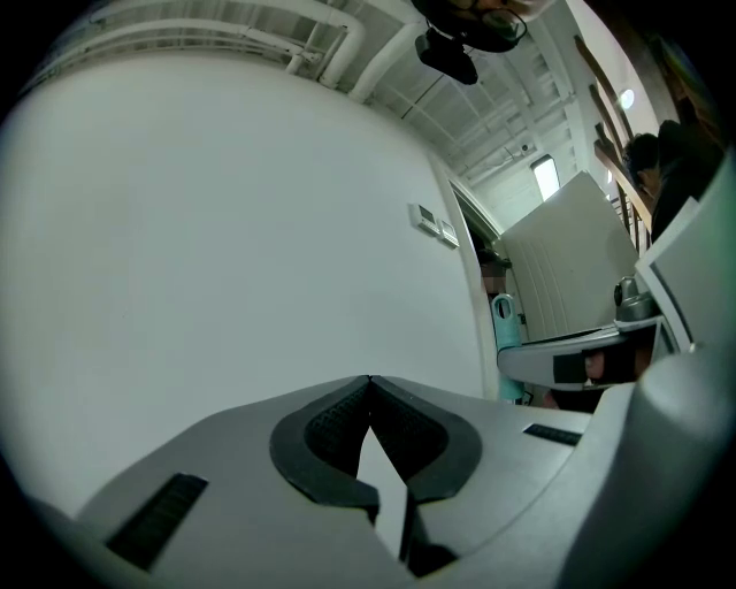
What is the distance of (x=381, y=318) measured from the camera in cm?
28.4

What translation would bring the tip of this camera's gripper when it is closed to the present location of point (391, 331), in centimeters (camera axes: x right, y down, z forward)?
(2.9, 1.7, 17.8)

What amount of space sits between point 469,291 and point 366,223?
1.323 ft

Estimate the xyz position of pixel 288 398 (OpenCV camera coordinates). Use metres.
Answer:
(-0.038, 0.051, 0.069)

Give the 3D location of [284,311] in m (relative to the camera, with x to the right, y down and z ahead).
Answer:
(-0.105, 0.026, 0.202)

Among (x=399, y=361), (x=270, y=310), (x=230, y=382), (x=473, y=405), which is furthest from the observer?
(x=399, y=361)

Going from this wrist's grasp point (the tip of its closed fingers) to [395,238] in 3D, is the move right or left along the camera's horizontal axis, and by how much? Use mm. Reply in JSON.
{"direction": "right", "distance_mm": 48}

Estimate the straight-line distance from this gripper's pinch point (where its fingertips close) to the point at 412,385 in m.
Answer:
0.028

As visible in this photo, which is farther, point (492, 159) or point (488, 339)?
point (492, 159)

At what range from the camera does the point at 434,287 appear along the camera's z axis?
0.402 metres

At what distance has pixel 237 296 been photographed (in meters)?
0.174

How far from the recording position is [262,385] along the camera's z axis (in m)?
0.161

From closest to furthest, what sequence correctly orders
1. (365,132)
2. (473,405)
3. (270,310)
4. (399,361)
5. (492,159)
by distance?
(473,405)
(270,310)
(399,361)
(365,132)
(492,159)

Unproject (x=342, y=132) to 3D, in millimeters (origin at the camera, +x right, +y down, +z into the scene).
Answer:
(-81, -467, 406)

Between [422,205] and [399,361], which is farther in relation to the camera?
[422,205]

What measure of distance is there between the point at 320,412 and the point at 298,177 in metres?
0.351

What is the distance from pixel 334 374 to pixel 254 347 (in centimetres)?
10.3

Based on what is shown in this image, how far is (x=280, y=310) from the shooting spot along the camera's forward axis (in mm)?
199

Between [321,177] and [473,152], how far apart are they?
152.4 cm

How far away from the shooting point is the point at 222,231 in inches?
7.06

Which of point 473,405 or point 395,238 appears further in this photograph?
point 395,238

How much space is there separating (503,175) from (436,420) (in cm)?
195.7

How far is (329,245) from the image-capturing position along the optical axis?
0.269m

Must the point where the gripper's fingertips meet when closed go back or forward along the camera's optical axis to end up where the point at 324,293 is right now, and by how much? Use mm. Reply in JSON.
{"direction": "forward", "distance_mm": 131}

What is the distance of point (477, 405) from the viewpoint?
0.061 meters

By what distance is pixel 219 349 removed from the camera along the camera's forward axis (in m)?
0.146

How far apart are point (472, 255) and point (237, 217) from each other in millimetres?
699
